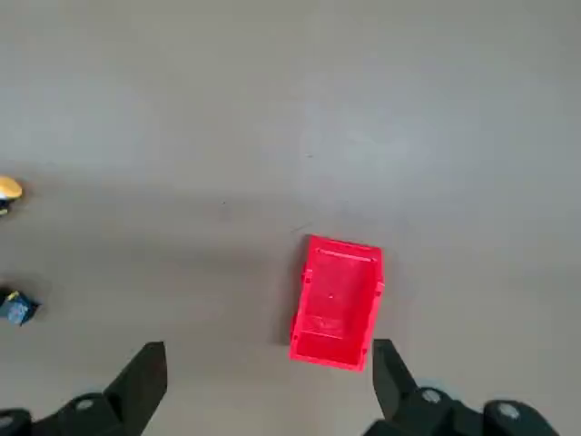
Quick one: is the red box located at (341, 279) leftward of the tool tip? (Y/N) N.
Would a 200 mm advance of the TCP along its approach vector fall short of the red box? (Y/N) Y.
